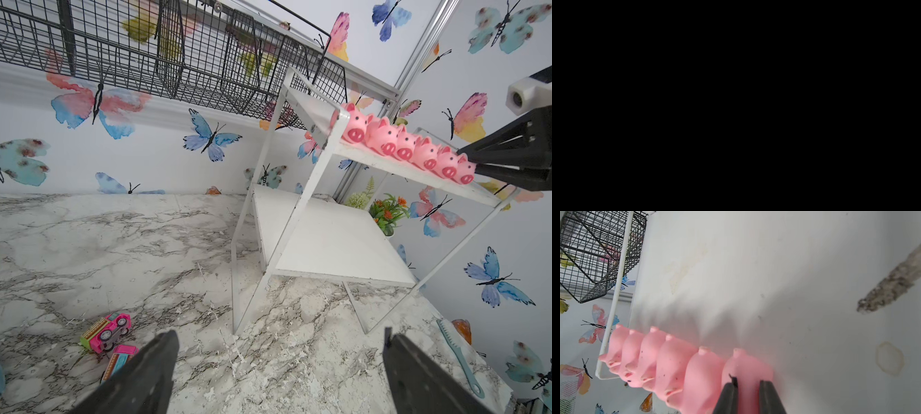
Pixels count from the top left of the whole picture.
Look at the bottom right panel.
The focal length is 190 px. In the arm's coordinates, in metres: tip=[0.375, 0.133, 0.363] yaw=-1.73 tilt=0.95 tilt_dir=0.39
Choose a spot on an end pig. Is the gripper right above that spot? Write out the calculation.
End pig: pixel (746, 371)
Spot straight below the gripper: (744, 394)
Error right in the image: about 0.002 m
Error up in the image: about 0.011 m
Image right, in the arm's axes = (cos(yaw), sin(yaw)) = (cos(-1.73), sin(-1.73)) = (-0.159, -0.987)
Image up, in the arm's axes = (-sin(yaw), cos(yaw)) = (0.987, -0.159)
Move = error right * image right + error up * image up = 0.002 * (-0.159, -0.987) + 0.011 * (0.987, -0.159) = (0.011, -0.004) m
Target = tip + move = (0.375, 0.133) + (0.011, -0.004) = (0.386, 0.129) m
Length of the move = sqrt(0.011^2 + (-0.004)^2) = 0.012 m
Lined up (within 0.02 m)? 0.012 < 0.02, so yes
